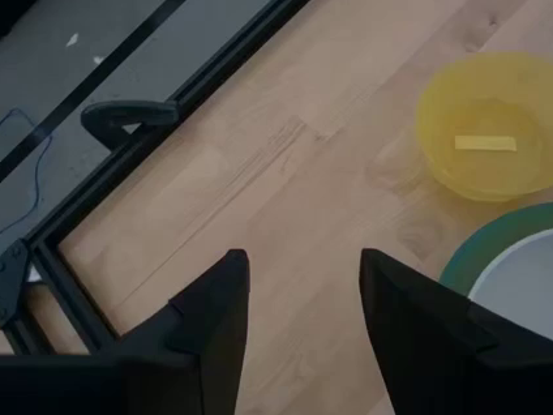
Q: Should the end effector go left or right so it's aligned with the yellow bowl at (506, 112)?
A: With the gripper as reference, the yellow bowl at (506, 112) sits to the right.
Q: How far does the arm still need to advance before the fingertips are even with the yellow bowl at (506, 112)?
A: Moving straight along its axis, the tool tip reaches the level of the yellow bowl at (506, 112) after 10.2 in.
